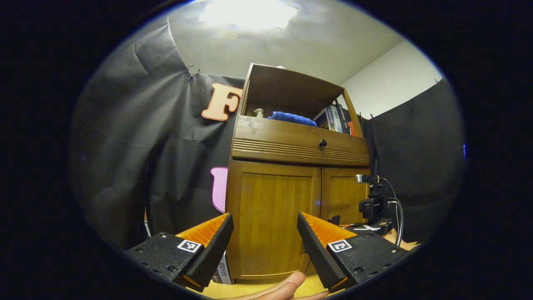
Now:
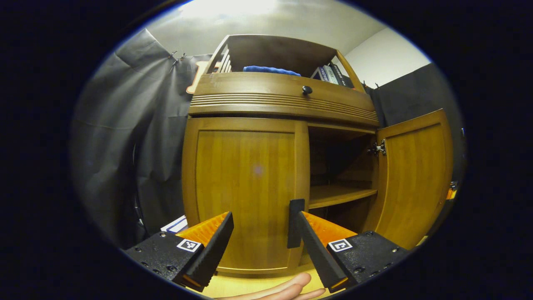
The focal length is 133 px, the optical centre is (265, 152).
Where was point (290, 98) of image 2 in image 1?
[310, 150]
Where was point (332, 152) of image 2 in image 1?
hidden
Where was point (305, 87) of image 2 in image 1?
[321, 140]
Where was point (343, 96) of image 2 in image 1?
[346, 143]
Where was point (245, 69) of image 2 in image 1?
[274, 115]
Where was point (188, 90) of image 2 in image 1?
[203, 113]
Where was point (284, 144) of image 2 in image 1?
[305, 185]
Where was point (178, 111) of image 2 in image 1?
[193, 134]
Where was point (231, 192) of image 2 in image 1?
[267, 219]
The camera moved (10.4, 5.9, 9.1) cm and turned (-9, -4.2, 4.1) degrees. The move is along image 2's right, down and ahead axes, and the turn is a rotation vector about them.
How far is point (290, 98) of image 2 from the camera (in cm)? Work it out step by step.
Match in image 1: (310, 150)
Lens distortion: too large to triangulate
Depth by eye ≈ 27.9 cm
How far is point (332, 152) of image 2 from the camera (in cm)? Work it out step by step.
Match in image 1: hidden, so can't triangulate
Depth by eye ≈ 60.2 cm
